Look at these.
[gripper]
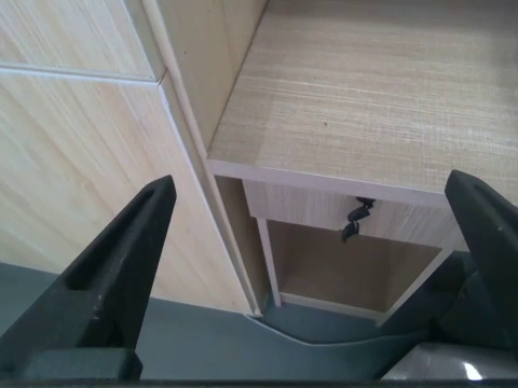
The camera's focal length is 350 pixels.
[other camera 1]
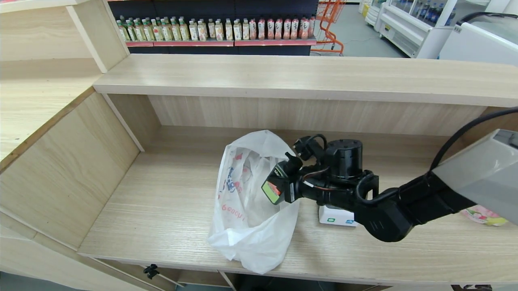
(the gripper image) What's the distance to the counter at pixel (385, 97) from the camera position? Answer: 15.1 in
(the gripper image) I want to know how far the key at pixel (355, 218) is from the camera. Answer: 14.6 in
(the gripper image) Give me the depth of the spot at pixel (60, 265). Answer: 31.8 in
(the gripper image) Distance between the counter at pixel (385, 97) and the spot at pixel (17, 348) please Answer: 15.4 in
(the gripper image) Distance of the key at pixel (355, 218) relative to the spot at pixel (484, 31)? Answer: 12.1 in
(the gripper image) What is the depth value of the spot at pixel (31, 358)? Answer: 2.6 in
